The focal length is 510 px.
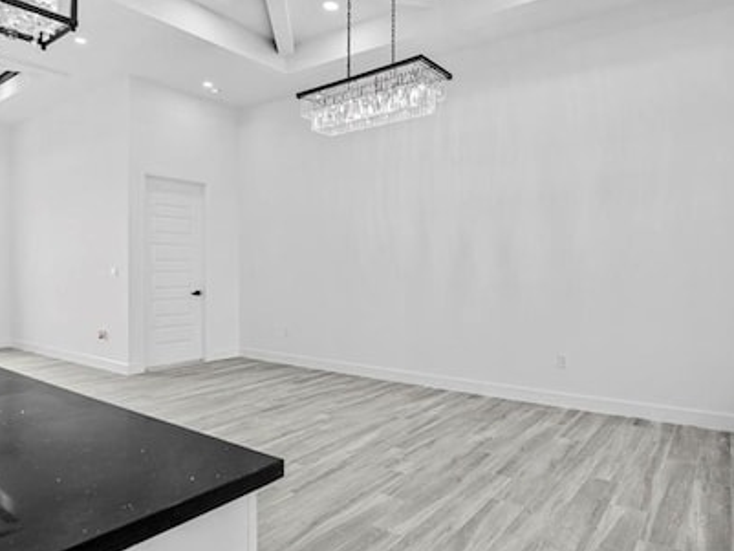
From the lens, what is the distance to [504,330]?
15.2 ft

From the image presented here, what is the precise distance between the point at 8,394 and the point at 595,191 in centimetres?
395

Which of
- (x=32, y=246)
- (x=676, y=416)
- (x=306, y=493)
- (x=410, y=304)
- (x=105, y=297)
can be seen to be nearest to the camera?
(x=306, y=493)

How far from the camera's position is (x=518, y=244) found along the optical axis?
4.50 m

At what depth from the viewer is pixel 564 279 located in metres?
4.24

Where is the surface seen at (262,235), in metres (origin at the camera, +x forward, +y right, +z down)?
(6.80, -1.29, -0.53)

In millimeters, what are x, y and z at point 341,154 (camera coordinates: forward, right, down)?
(5884, -260, -1386)

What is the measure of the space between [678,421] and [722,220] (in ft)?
5.14

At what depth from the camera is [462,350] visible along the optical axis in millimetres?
4918

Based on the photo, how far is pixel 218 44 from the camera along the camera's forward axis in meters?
5.03

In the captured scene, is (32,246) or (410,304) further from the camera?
(32,246)

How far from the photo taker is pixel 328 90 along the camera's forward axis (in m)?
3.90

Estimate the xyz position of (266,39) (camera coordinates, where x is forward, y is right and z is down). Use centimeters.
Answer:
(549, -103, -249)

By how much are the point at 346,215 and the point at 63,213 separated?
3805 mm

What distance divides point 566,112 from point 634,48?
711 millimetres

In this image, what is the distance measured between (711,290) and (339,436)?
2958mm

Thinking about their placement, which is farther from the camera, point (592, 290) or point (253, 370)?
point (253, 370)

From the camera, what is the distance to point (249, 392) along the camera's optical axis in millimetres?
5154

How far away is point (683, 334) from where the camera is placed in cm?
366

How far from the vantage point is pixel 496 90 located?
4.62 meters

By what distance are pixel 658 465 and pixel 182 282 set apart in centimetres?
553

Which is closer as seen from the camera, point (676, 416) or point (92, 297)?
point (676, 416)

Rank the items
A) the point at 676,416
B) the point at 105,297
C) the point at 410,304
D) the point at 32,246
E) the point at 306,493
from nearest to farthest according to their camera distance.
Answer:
1. the point at 306,493
2. the point at 676,416
3. the point at 410,304
4. the point at 105,297
5. the point at 32,246
